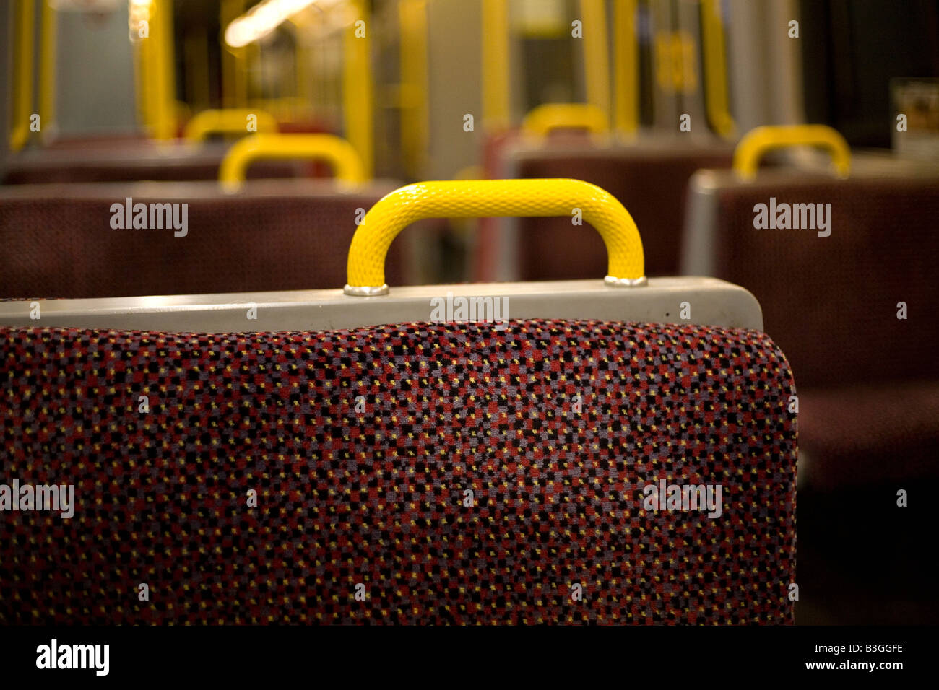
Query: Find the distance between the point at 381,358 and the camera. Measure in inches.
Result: 32.5 inches, roughly.
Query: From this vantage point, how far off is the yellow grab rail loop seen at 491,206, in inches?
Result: Estimated at 33.9 inches.
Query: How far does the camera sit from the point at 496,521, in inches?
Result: Its depth is about 32.6 inches.
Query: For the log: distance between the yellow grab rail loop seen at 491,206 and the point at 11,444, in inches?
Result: 13.4 inches
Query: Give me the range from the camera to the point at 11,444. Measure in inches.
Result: That's 32.3 inches.
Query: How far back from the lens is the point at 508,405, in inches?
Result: Around 32.6 inches.
